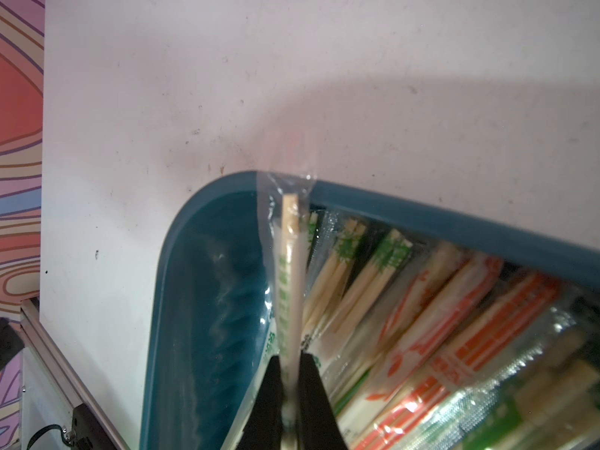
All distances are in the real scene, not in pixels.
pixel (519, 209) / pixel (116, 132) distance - 11.1in.
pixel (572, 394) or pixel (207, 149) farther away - Pixel (207, 149).
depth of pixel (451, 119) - 4.1in.
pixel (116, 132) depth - 8.6in.
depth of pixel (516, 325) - 3.3in.
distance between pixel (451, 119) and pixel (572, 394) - 3.8in.
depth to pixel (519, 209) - 3.8in.
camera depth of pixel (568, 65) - 3.4in.
